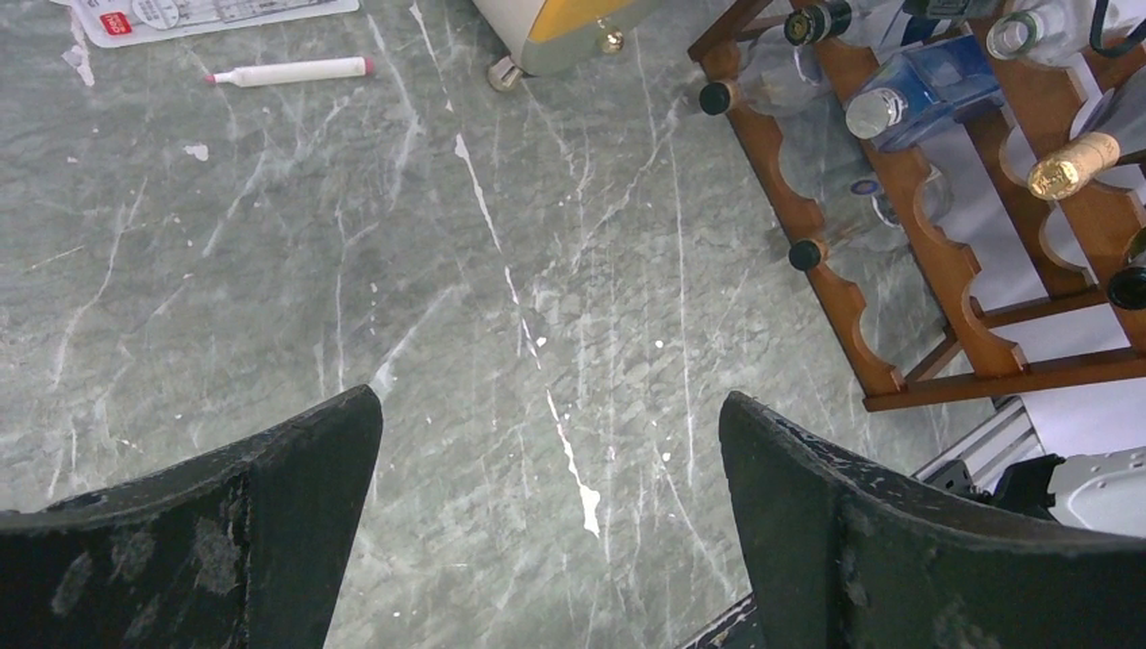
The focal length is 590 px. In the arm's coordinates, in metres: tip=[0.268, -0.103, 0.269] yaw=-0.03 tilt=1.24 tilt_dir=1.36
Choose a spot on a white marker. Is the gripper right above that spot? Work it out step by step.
White marker: at (252, 75)
Going straight down, the gripper lands at: (364, 463)
Error right in the picture ≈ -0.105 m
Error up in the picture ≈ 0.245 m
Picture right, in the arm's axes = (cos(yaw), sin(yaw)) = (cos(-0.03), sin(-0.03)) = (1.000, -0.030)
Picture up, in the arm's axes = (-sin(yaw), cos(yaw)) = (0.030, 1.000)
Move = error right × picture right + error up × picture up = -0.105 × (1.000, -0.030) + 0.245 × (0.030, 1.000) = (-0.098, 0.248) m
Goal = tip + move = (0.268, -0.103) + (-0.098, 0.248) = (0.170, 0.145) m
Length of the move = √((-0.098)² + 0.248²) = 0.267 m
Lined up (within 0.02 m)? 0.267 ≥ 0.02, so no
